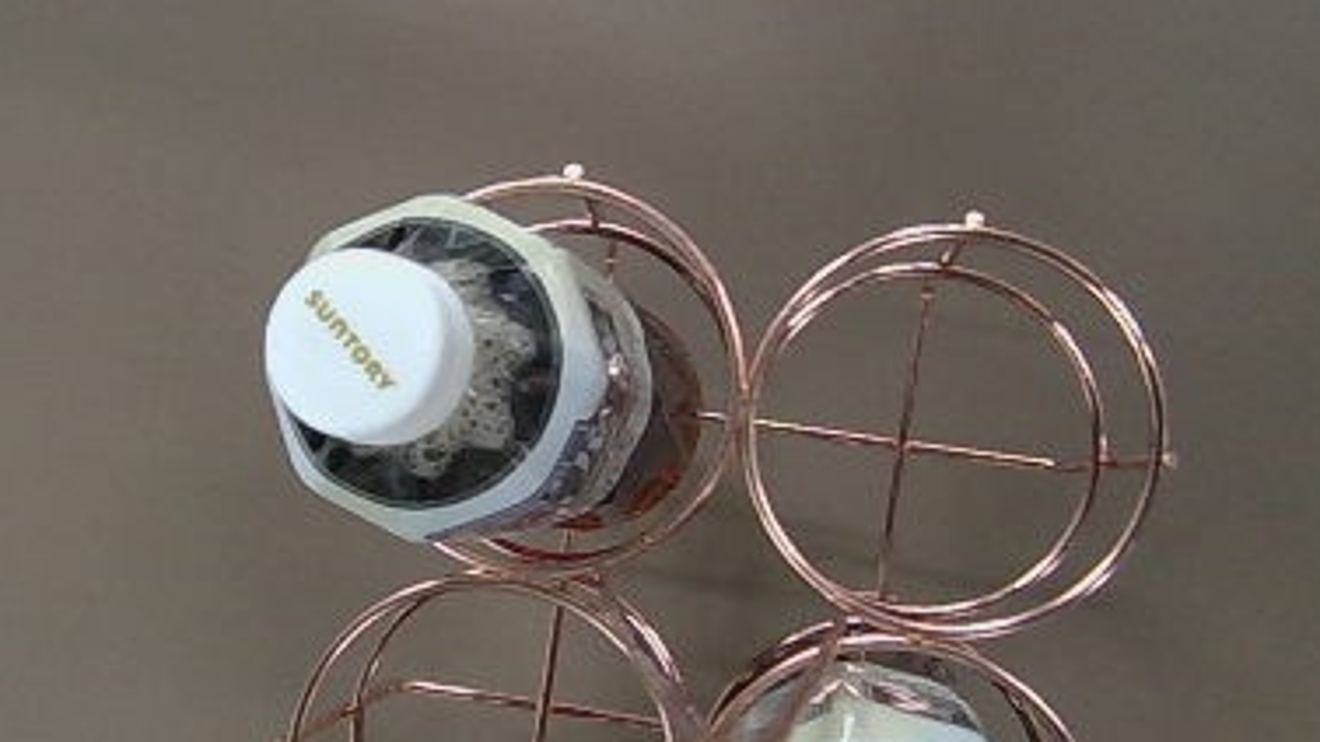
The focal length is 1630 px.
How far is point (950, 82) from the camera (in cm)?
49.9
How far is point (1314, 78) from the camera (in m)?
0.489
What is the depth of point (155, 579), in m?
0.522
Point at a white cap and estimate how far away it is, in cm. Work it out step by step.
Location: (369, 341)
Edges: (267, 346), (470, 346)
Size in the image = 470 - 267 = 203 px
Real size ~ 3.6 cm
Distance = focal length * real size / size in the image = 1630 * 3.6 / 203 = 28.9 cm
